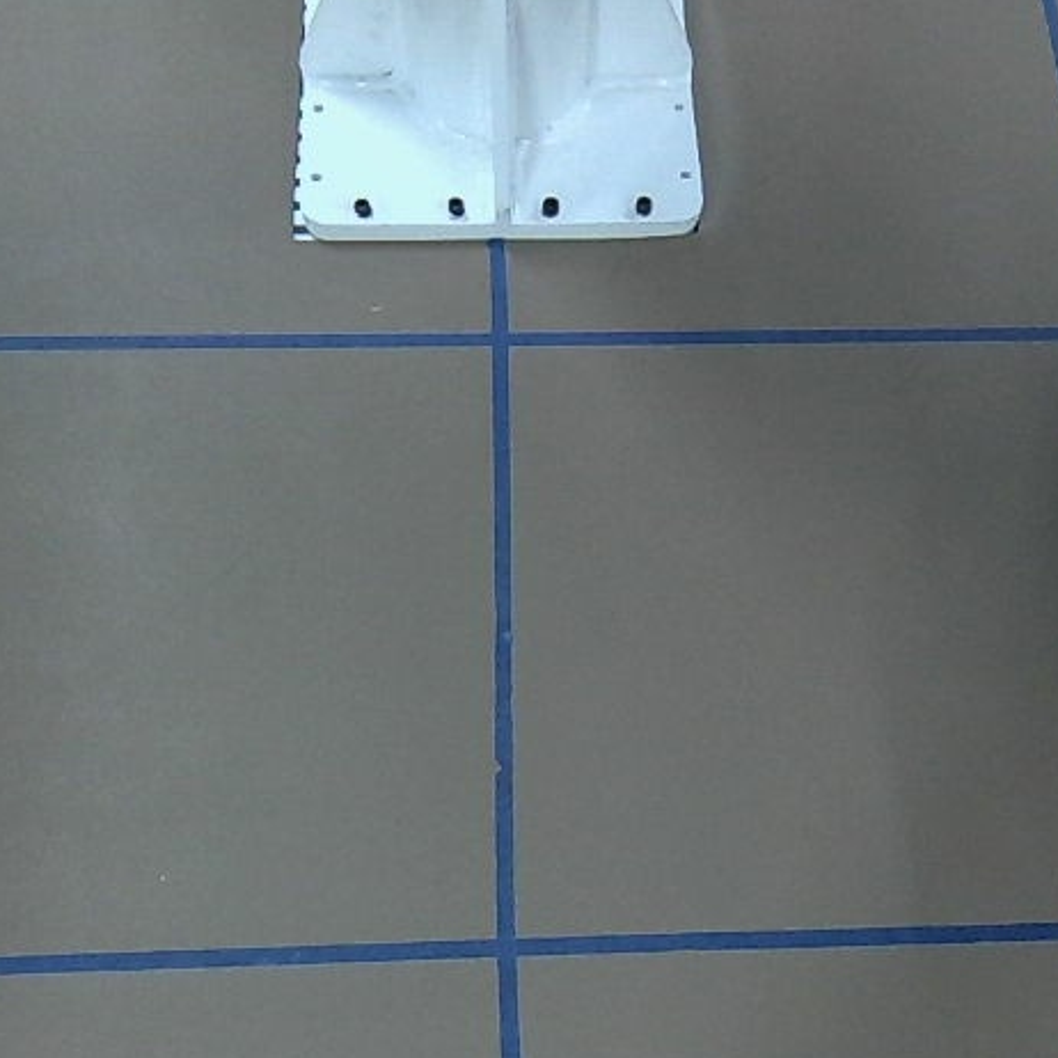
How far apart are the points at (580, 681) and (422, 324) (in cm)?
27.3
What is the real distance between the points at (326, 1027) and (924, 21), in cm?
82.5
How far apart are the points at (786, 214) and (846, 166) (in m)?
0.06
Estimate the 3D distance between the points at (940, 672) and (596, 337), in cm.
30.8
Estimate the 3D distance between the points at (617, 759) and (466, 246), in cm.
37.2
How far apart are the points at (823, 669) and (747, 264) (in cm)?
29.7
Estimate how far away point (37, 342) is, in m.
0.97
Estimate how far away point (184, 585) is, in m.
0.92
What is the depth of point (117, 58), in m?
1.08
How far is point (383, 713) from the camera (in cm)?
88.4
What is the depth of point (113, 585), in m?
0.92
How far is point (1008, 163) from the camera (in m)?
1.08
